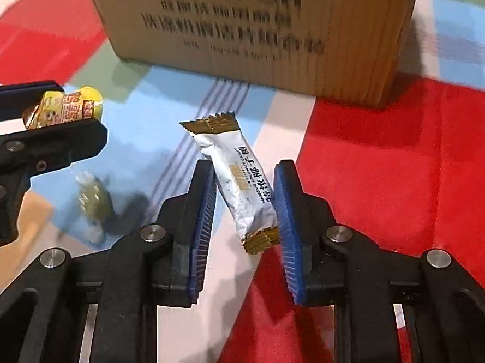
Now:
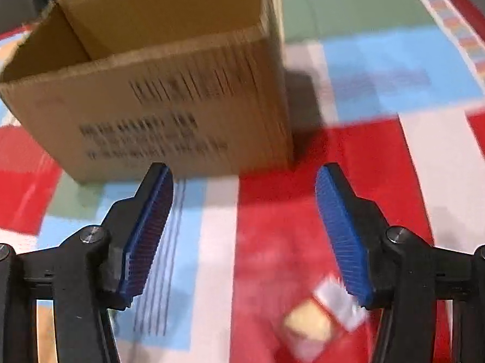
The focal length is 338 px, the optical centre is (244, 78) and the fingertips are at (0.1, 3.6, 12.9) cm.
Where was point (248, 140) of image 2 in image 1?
[351, 50]
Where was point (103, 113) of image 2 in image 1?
out of view
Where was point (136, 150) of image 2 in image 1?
[207, 25]
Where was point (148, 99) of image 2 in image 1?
out of view
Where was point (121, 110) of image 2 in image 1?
out of view
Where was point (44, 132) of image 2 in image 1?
out of view
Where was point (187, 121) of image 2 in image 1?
out of view
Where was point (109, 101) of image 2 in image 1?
out of view
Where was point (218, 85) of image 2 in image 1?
out of view
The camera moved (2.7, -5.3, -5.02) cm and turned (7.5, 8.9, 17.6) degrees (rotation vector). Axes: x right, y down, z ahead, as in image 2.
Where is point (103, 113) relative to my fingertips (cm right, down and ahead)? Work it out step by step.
Match in image 1: out of view, so can't triangulate
Depth by eye ≈ 23.5 cm
Right of the camera ≈ -10.5 cm
Down from the camera ≈ 2.6 cm
From the fingertips = (right, down, depth) − fingertips = (-10.5, 2.6, 23.5) − (0.1, 3.6, 12.9) = (-10.6, -1.0, 10.6) cm
Between the fingers? no
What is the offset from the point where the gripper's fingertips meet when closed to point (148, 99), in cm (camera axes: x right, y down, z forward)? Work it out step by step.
Match in image 1: out of view, so can't triangulate
Depth by eye ≈ 22.3 cm
Right of the camera ≈ -6.5 cm
Down from the camera ≈ 1.4 cm
From the fingertips = (right, down, depth) − fingertips = (-6.5, 1.4, 22.3) − (0.1, 3.6, 12.9) = (-6.6, -2.2, 9.4) cm
Between the fingers? no
